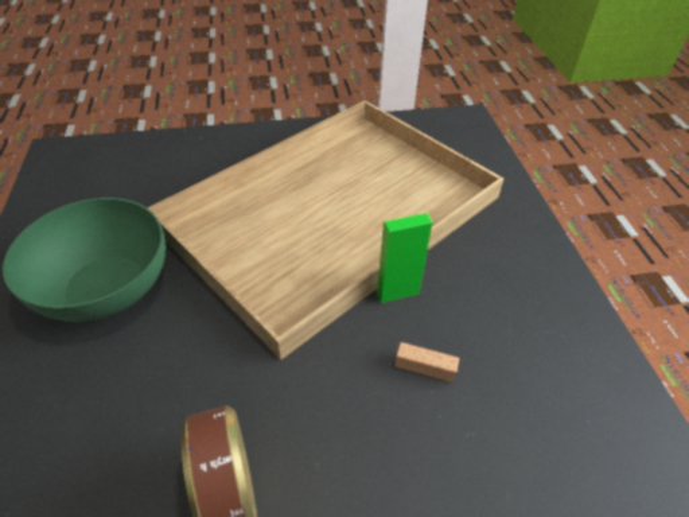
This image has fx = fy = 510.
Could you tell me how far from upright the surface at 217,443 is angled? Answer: 89°
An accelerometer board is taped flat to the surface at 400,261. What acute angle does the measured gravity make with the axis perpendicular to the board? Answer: 90°
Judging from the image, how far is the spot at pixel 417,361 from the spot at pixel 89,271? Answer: 34.7 centimeters
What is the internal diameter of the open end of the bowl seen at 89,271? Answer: 13.7 centimeters
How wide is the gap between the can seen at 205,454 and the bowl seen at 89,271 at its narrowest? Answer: 13.9 centimeters
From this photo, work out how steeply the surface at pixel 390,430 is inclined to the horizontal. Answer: 0°
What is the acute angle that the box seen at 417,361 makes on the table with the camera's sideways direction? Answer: 17°
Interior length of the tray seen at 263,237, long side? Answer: 32.6 centimeters
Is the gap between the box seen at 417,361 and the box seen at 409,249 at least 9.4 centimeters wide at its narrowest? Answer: no
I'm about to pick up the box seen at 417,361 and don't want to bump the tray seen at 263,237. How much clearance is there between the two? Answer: 6.8 centimeters
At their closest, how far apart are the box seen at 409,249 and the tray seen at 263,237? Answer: 0.5 centimeters
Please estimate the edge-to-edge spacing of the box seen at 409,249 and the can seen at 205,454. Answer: 18.2 centimeters
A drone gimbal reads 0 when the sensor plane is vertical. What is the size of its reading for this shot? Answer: 48°
